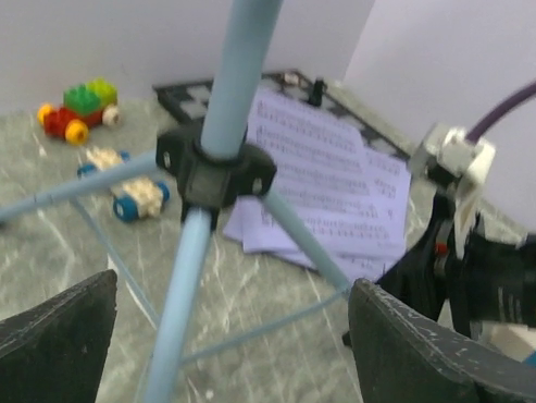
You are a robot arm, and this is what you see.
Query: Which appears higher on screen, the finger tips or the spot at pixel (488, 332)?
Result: the finger tips
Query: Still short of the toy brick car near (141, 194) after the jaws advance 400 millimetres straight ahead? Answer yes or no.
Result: no
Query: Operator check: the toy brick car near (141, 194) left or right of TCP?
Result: left
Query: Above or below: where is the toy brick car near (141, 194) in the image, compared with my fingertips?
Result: above
